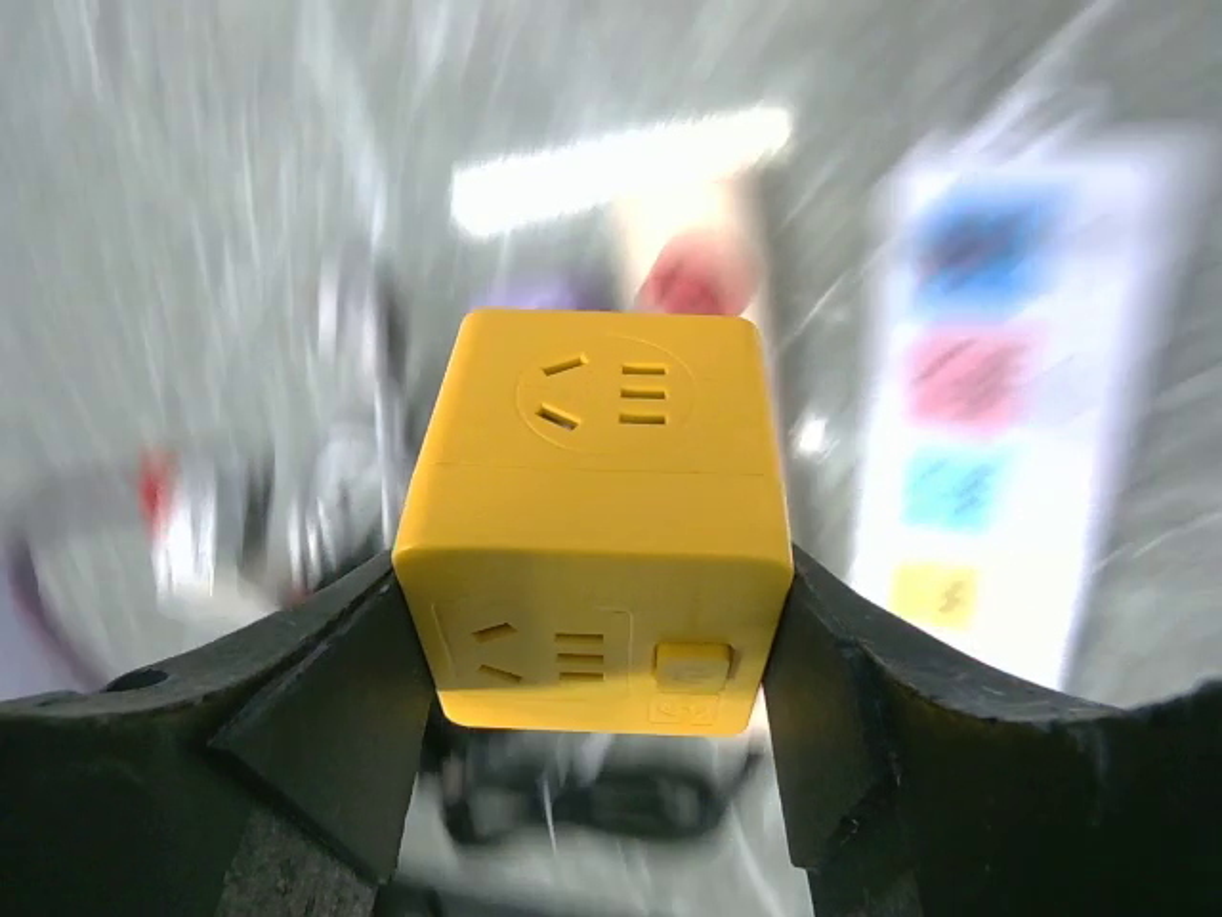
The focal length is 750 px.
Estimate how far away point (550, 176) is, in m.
0.304
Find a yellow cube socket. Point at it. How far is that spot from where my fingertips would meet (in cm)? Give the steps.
Where the fingertips would meet: pixel (599, 548), depth ~ 14.9 cm
Yellow cube socket: pixel (596, 564), depth ~ 10.7 cm
Ahead = object depth - fingertip depth = 10.7 - 14.9 = -4.2 cm
Right of the fingertips ~ 0.1 cm
Down from the fingertips ~ -0.3 cm
Straight-line distance = sqrt(ahead**2 + right**2 + down**2) = sqrt((-4.2)**2 + 0.1**2 + (-0.3)**2) = 4.2 cm
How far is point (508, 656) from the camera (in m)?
0.123
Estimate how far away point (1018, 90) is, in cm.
23.6
